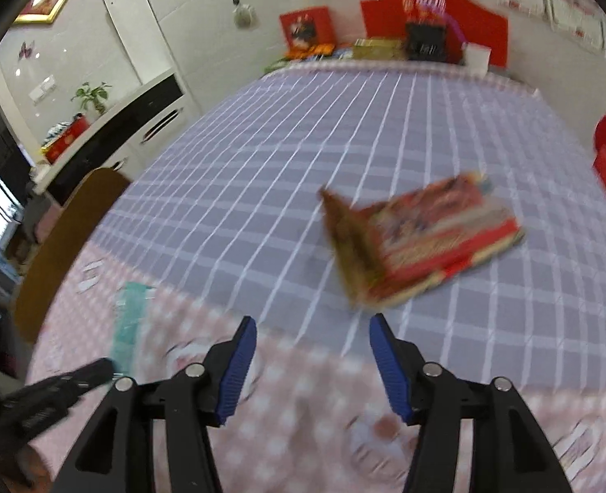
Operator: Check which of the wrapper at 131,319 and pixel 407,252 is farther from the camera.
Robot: the wrapper at 131,319
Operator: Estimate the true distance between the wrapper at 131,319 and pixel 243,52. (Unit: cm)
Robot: about 115 centimeters
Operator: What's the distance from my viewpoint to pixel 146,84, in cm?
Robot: about 90 centimeters
